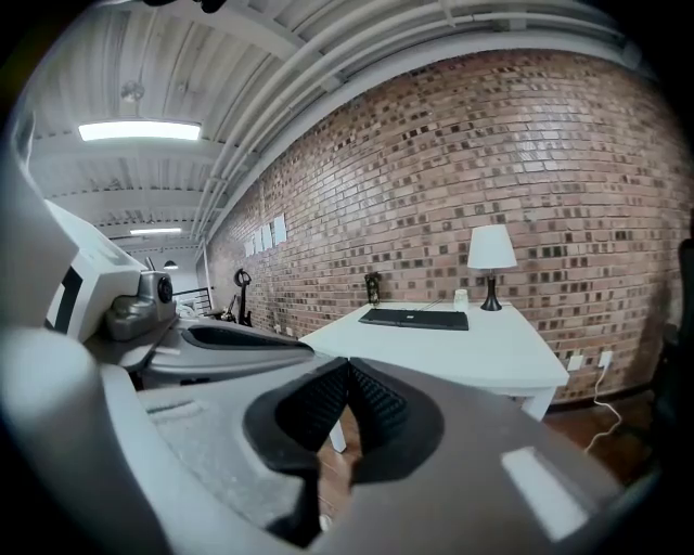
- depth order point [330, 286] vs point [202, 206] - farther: Point [202, 206]
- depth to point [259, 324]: 7.4 ft
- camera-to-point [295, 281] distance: 5.1 ft
